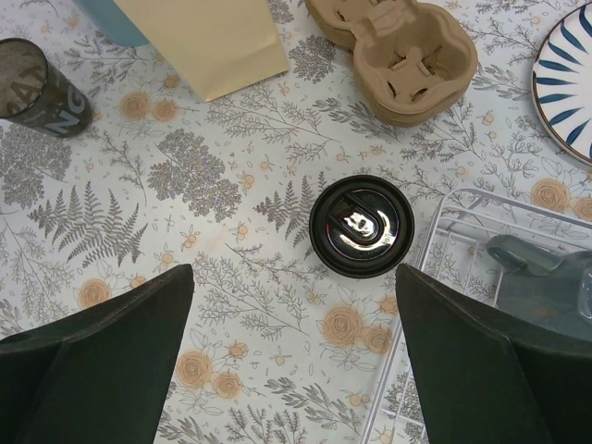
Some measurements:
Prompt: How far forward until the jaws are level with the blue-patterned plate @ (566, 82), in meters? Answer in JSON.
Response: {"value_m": 0.296}

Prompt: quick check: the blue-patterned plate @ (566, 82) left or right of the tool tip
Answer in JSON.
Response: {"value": "right"}

